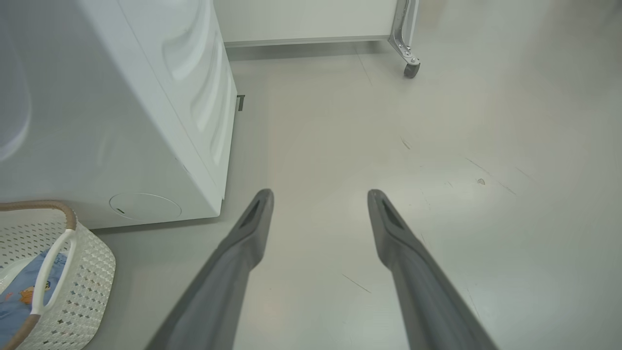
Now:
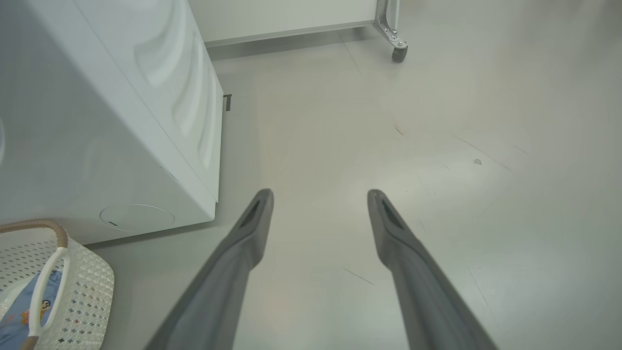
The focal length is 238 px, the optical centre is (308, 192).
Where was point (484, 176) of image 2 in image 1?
[486, 195]
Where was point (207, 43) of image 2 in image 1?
[226, 43]
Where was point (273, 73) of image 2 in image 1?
[287, 78]
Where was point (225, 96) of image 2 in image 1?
[239, 96]
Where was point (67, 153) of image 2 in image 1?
[87, 137]
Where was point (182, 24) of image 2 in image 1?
[206, 23]
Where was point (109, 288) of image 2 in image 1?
[109, 274]
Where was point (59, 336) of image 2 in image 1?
[59, 317]
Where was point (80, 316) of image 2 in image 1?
[81, 299]
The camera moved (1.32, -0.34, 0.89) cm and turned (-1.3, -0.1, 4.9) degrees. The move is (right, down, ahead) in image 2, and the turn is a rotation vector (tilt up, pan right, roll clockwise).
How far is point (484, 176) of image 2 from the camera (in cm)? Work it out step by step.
Match in image 1: (486, 195)
Lens distortion: small
Without the rotation = (486, 195) rotated by (1.3, 0.1, -4.9) degrees = (486, 174)
Disparity in x = 486 - 484 = 2 px, too small to triangulate
Estimated depth: about 54.0 cm
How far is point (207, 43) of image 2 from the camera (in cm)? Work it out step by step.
Match in image 1: (226, 43)
Lens distortion: small
Without the rotation = (226, 43) rotated by (1.3, 0.1, -4.9) degrees = (212, 43)
Disparity in x = 212 - 207 = 5 px, too small to triangulate
Estimated depth: about 84.0 cm
